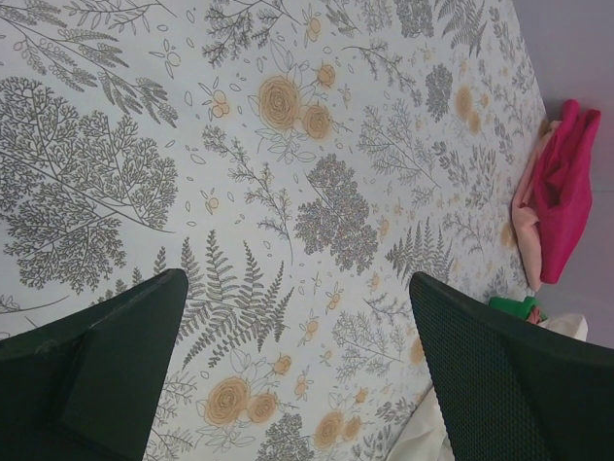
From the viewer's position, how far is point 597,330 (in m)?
0.734

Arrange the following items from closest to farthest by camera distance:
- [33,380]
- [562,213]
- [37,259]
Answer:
[33,380]
[37,259]
[562,213]

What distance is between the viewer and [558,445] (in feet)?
0.222

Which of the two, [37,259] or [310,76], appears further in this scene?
[310,76]

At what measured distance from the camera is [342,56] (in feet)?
1.068

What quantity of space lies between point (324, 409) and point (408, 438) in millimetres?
177

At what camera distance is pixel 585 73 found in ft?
1.930

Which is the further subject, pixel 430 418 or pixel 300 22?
pixel 430 418

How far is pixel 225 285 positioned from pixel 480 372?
21.7 centimetres

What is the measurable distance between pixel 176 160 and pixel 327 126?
5.46 inches

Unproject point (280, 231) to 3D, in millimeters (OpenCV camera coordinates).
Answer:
(-22, 1, 310)

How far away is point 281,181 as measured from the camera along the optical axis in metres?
0.303

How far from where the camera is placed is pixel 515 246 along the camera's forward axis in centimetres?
66.8

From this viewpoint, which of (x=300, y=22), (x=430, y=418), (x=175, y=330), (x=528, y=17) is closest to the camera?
(x=175, y=330)

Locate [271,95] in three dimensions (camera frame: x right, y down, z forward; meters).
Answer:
(-0.026, -0.100, 0.284)

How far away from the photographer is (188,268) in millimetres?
261

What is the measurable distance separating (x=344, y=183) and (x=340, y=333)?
0.489 feet

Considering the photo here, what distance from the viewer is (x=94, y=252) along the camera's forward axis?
219 millimetres

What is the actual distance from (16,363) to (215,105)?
22.2 centimetres

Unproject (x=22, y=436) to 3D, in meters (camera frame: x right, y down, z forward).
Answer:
(-0.050, 0.036, 0.064)

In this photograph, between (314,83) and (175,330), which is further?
(314,83)

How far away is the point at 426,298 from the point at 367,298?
0.279m

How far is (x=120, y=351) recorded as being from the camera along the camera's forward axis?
9.7 cm
